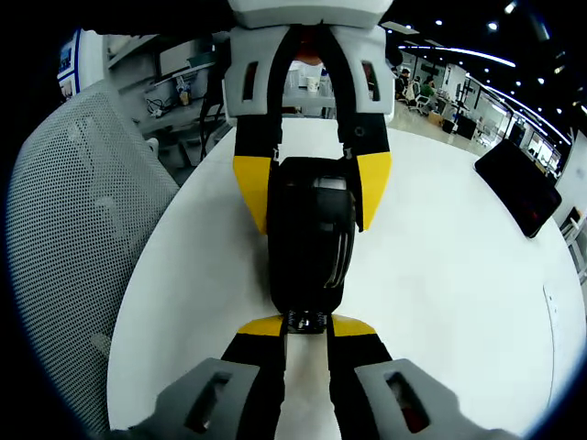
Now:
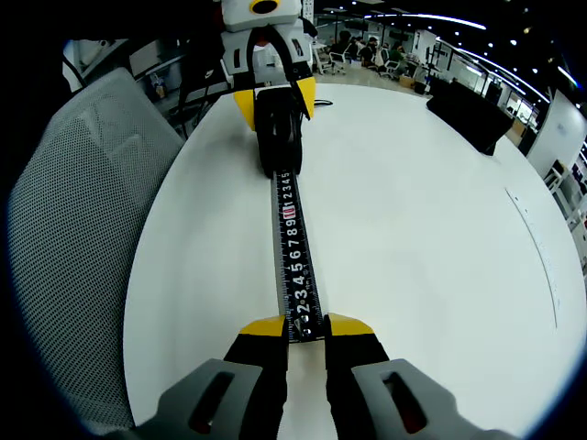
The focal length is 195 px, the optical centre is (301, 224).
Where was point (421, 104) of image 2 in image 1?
[467, 162]
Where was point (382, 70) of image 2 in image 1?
[412, 104]
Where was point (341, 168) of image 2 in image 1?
[385, 295]
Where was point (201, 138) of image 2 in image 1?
[198, 190]
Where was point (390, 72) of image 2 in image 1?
[420, 107]
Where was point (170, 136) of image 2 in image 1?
[159, 179]
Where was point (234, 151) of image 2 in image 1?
[235, 232]
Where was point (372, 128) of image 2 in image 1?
[426, 211]
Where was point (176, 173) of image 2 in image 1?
[158, 246]
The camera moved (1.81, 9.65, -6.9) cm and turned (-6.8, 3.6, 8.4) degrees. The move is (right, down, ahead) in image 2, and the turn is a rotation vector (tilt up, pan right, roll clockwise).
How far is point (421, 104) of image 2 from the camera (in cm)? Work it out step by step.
Same point in image 1: (467, 162)
Lens distortion: too large to triangulate
Depth by eye ≈ 41.4 cm
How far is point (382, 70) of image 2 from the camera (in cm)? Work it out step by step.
Same point in image 1: (412, 104)
Lens distortion: too large to triangulate
Depth by eye ≈ 338.3 cm
